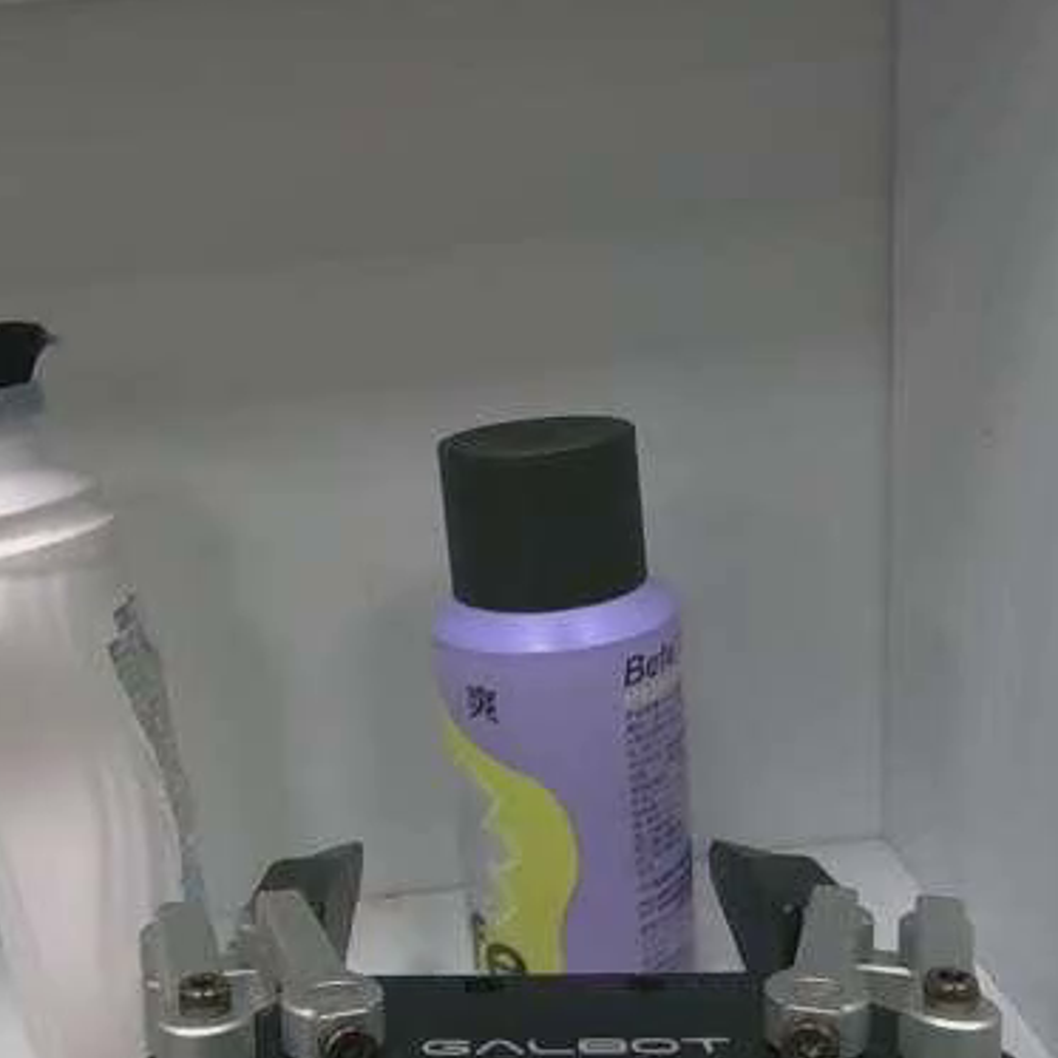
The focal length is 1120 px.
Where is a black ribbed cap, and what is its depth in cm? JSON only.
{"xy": [543, 492], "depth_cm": 17.5}
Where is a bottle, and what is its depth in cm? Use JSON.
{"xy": [554, 636], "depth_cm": 17.8}
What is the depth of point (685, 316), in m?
0.236
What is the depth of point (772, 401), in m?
0.243
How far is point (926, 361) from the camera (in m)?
0.221
